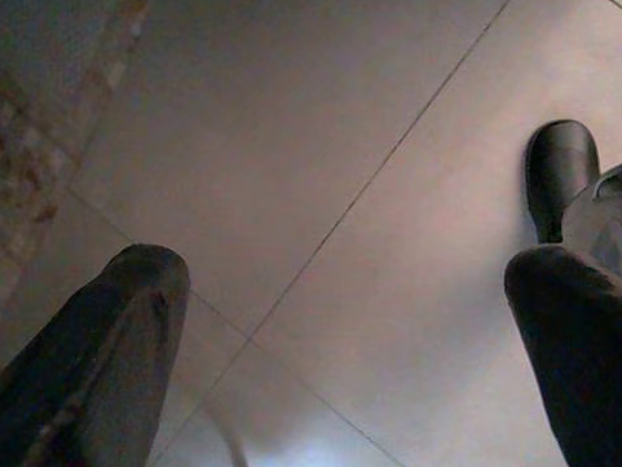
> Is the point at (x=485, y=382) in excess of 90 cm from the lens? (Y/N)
N.
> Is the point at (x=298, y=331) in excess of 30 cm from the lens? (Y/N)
Y.
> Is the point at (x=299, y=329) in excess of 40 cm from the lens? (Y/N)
Y.
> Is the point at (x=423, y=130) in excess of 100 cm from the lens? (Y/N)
N.
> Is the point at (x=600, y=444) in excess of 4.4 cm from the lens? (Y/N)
Y.
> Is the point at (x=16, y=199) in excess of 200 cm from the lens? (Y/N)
N.
